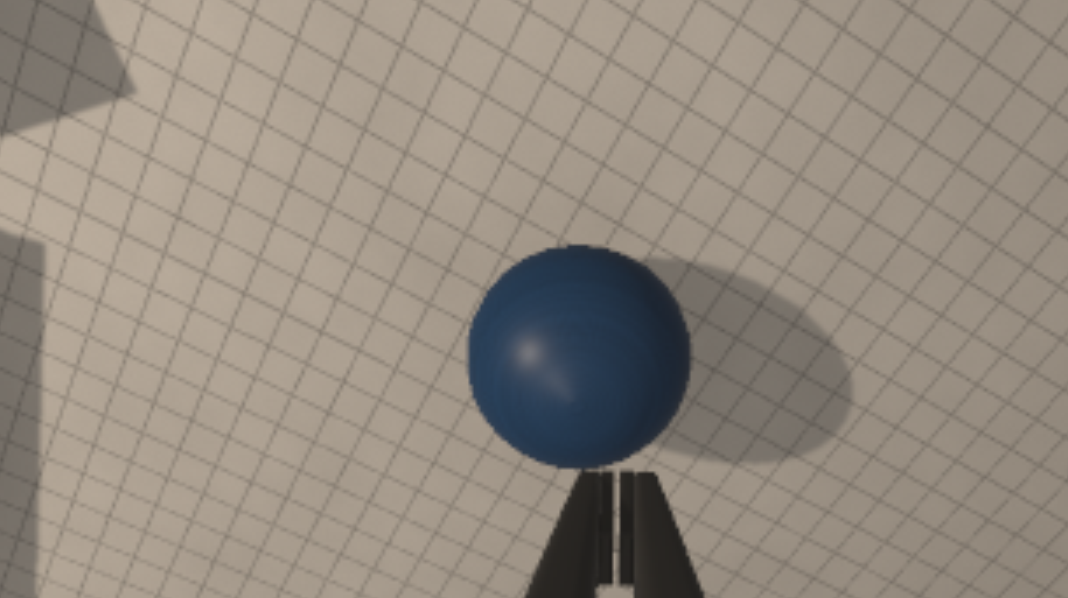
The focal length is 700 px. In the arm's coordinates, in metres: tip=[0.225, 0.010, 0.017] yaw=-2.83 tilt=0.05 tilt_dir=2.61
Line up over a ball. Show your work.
Ball: pixel (579, 358)
Spot straight below the gripper: (611, 351)
Offset right in the image ~ -0.008 m
Offset up in the image ~ -0.002 m
Image right, in the arm's axes = (cos(yaw), sin(yaw)) = (cos(-2.83), sin(-2.83)) = (-0.952, -0.307)
Image up, in the arm's axes = (-sin(yaw), cos(yaw)) = (0.307, -0.952)
Move = offset right * image right + offset up * image up = -0.008 * (-0.952, -0.307) + (-0.002) * (0.307, -0.952) = (0.007, 0.004) m
New position = tip + move = (0.225, 0.010) + (0.007, 0.004) = (0.232, 0.014) m
Distance to move = sqrt(0.007**2 + 0.004**2) = 0.008 m
Lined up to begin with (within 0.02 m)? 0.008 < 0.02, so yes
